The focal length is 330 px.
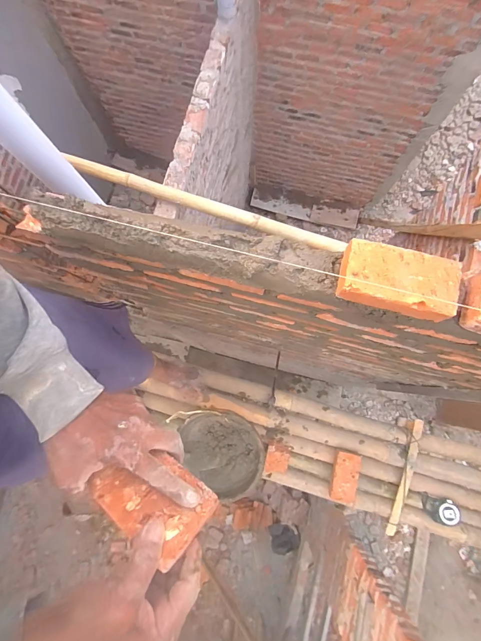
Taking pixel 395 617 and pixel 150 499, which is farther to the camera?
pixel 395 617

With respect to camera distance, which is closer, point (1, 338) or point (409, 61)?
point (1, 338)

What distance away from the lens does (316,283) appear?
0.49 metres

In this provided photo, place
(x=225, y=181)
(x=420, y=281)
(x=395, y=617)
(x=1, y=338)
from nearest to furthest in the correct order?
(x=1, y=338) < (x=420, y=281) < (x=395, y=617) < (x=225, y=181)

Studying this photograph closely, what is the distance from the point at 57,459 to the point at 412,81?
290.7 cm

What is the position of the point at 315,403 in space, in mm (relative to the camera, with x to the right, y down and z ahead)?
(288, 321, 1269)

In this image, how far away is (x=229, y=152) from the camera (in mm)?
2436

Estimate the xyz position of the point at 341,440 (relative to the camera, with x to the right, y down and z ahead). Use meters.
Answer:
(0.373, 0.441, 1.212)

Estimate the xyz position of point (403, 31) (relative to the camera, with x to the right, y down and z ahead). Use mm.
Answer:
(928, -1650, 1876)

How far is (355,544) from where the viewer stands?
203.7cm

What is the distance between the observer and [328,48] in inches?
86.41

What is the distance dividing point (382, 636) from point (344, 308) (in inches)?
68.83

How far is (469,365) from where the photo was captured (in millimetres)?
718

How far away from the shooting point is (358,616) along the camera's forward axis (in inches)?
65.80

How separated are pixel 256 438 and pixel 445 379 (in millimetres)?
759

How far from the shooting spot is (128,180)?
1.54m

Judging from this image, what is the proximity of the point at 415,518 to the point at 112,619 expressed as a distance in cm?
126.6

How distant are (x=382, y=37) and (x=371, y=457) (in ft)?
7.62

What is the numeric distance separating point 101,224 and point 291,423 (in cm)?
98.1

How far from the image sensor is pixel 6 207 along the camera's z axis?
681 mm

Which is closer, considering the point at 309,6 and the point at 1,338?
the point at 1,338

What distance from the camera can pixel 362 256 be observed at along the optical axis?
18.00 inches

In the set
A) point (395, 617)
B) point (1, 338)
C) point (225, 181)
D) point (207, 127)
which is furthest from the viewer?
point (225, 181)
